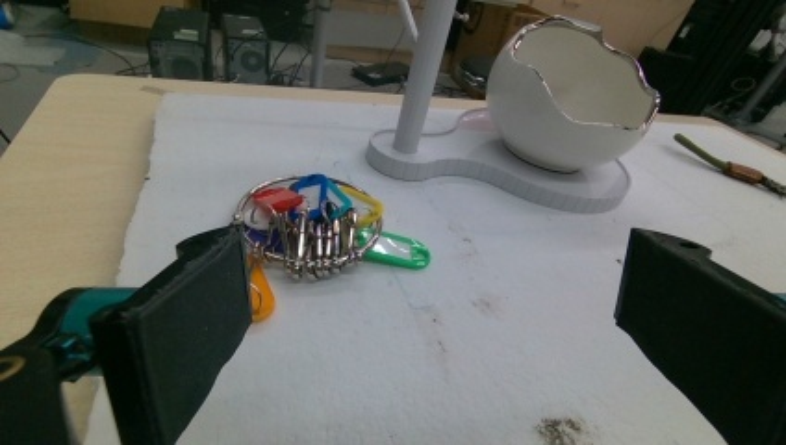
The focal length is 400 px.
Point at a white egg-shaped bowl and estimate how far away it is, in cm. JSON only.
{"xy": [571, 99], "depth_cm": 38.5}
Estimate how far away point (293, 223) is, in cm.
22.6
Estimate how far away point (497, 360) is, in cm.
20.0
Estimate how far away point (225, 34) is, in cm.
146.5
